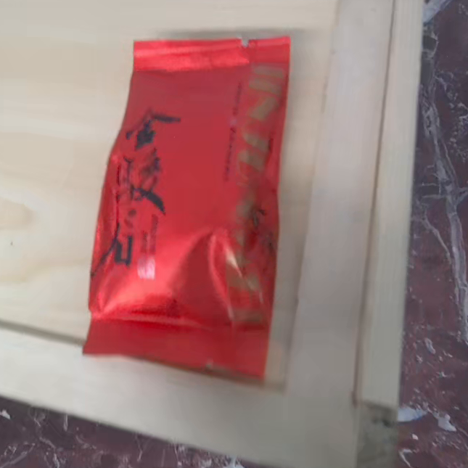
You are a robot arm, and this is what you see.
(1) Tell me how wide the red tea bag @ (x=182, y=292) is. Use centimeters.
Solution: about 5 cm
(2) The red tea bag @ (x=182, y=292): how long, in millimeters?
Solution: about 101 mm
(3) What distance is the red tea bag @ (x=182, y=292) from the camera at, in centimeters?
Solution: about 14 cm
